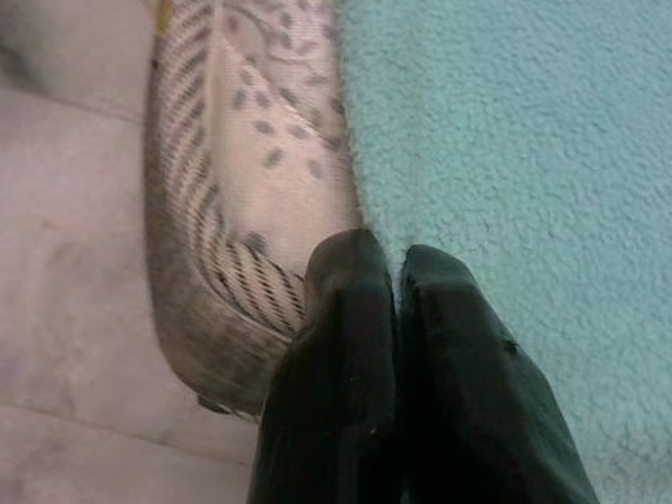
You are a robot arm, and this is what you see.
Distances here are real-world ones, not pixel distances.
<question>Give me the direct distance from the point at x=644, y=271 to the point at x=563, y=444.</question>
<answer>Approx. 61 millimeters</answer>
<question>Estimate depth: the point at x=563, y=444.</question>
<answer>Approx. 62 millimeters</answer>
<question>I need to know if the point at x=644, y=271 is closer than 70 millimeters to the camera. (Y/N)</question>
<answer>N</answer>
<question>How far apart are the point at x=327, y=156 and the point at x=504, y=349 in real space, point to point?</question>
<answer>Approx. 53 millimeters</answer>
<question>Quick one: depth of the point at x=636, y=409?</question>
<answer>Approx. 96 millimeters</answer>
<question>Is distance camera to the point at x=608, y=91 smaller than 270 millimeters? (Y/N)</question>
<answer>Y</answer>
